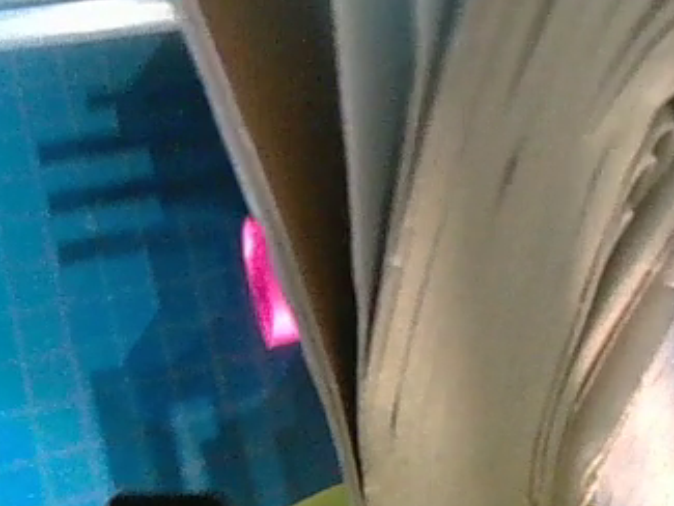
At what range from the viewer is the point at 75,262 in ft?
2.262

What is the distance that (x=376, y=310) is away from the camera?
57 millimetres

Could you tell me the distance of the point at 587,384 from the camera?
6.2 cm

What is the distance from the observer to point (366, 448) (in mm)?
59

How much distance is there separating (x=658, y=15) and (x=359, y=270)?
1.04 inches

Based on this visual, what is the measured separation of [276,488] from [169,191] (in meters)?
0.264

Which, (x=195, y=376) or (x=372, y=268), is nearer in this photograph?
(x=372, y=268)

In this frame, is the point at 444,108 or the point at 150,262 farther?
the point at 150,262

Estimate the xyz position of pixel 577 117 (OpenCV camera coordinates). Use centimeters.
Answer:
(1.6, -0.9, 5.3)

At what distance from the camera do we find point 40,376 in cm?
66.6

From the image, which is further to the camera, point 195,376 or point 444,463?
point 195,376

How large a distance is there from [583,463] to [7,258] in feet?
2.222

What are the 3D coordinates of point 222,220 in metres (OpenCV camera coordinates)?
(-0.096, -0.028, 0.716)

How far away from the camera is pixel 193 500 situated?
0.278 metres

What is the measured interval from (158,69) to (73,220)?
15.2 centimetres

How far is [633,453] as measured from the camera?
446mm

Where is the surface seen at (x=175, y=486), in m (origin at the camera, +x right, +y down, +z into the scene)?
(-0.126, 0.184, 0.665)

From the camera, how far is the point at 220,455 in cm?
67.5

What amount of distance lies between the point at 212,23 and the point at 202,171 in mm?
682

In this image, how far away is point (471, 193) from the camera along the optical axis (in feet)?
0.174

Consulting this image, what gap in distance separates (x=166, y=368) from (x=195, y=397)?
0.109 feet
